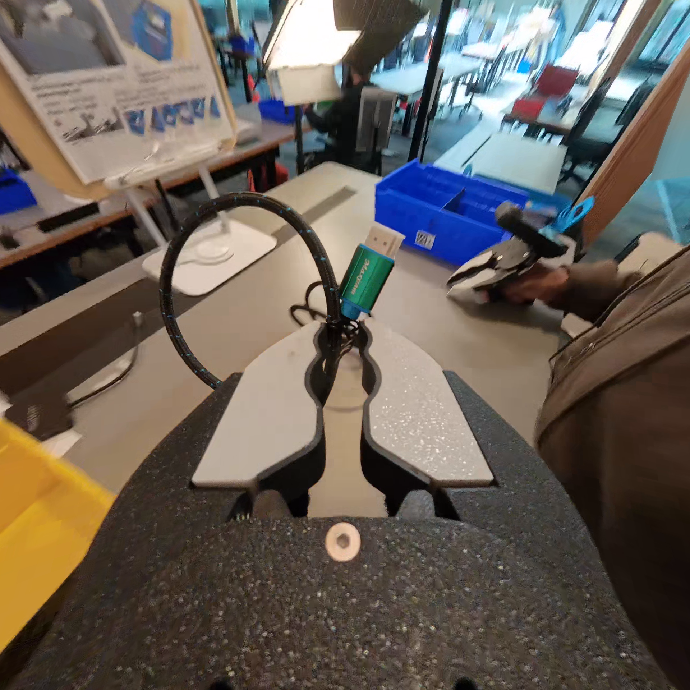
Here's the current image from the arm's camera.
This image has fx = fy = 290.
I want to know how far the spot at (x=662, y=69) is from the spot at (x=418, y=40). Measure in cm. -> 339cm
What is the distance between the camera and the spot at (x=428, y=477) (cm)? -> 6cm
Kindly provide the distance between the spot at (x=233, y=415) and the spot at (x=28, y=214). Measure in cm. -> 204cm
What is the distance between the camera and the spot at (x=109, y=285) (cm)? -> 51cm
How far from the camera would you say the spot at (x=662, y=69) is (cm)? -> 381cm
